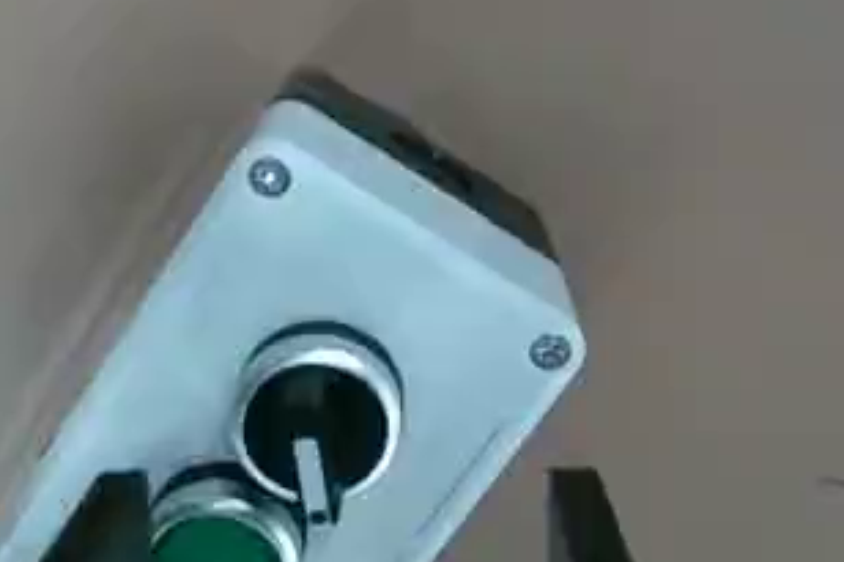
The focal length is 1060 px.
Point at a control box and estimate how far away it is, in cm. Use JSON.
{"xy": [352, 338], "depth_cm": 18.0}
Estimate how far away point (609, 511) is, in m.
0.132
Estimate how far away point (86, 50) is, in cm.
23.8
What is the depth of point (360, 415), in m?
0.177
